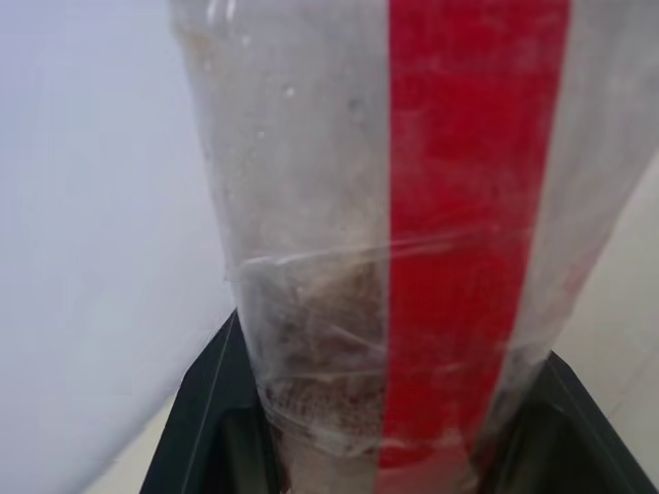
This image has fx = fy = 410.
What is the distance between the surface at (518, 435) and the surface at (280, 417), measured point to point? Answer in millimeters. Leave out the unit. 41
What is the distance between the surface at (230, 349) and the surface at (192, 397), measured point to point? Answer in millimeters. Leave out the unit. 10
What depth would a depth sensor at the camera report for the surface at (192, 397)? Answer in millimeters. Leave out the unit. 65
